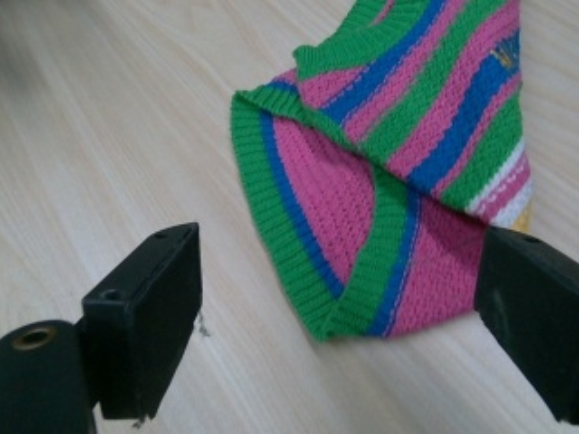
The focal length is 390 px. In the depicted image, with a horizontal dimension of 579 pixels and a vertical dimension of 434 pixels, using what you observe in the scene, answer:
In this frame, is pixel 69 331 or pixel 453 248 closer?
pixel 69 331

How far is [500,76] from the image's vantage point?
0.175m

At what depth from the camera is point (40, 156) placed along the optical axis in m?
0.243

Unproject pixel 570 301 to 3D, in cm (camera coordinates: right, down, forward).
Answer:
(4.8, 1.4, 6.6)

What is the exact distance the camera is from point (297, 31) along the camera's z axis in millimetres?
250

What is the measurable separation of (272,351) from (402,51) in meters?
0.164

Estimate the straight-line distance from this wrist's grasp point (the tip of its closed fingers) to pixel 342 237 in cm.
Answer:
7.4

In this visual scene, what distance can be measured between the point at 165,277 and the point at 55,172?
0.202 m

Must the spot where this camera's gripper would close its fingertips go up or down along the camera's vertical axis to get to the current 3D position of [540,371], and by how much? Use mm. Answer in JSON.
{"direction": "down", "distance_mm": 23}

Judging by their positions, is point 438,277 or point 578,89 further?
point 578,89

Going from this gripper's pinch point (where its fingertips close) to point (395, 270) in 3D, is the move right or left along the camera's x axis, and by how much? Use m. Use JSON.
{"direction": "right", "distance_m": 0.035}

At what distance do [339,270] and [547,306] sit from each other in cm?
11.2

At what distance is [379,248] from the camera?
177mm

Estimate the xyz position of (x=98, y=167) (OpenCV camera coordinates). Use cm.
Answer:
(-11.2, -2.9, 23.2)

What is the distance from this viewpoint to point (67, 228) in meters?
0.219

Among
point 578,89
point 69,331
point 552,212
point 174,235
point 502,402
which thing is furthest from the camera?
point 578,89

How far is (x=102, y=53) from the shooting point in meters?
0.272

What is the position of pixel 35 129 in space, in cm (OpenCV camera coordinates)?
(-16.2, -5.6, 25.4)

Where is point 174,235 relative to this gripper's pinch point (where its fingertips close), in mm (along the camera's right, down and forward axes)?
(-37, -2, -25)

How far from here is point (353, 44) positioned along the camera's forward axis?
0.211 meters

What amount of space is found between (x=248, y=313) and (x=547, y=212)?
0.146m

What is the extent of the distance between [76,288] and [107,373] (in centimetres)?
15.7

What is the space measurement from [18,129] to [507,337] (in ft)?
0.959

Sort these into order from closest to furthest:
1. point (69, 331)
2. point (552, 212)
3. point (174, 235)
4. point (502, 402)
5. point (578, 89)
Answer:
point (69, 331) → point (174, 235) → point (502, 402) → point (552, 212) → point (578, 89)

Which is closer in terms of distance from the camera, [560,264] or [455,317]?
[560,264]

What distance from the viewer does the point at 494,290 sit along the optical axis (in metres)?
0.087

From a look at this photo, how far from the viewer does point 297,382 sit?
167 millimetres
